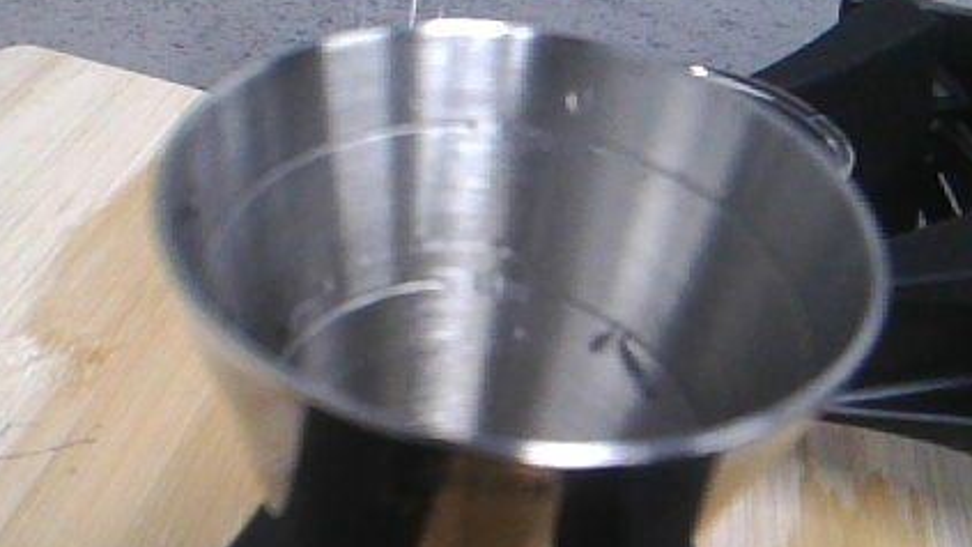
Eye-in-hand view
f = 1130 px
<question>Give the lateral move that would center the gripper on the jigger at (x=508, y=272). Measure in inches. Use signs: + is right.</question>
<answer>0.2</answer>
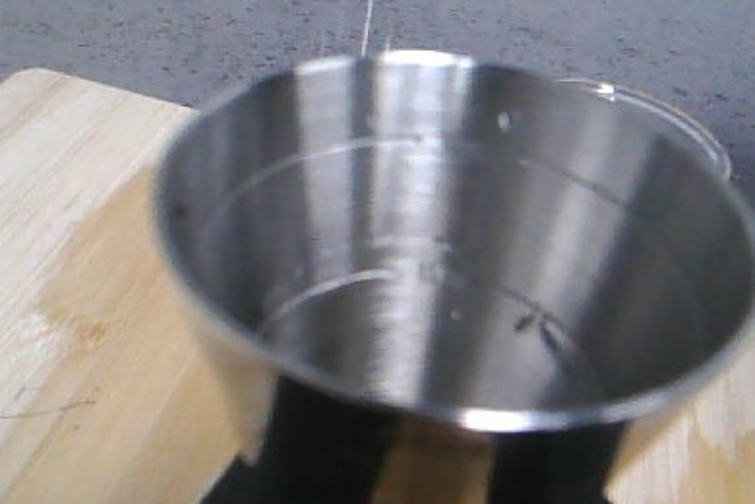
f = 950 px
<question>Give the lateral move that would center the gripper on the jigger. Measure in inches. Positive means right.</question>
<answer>0.2</answer>
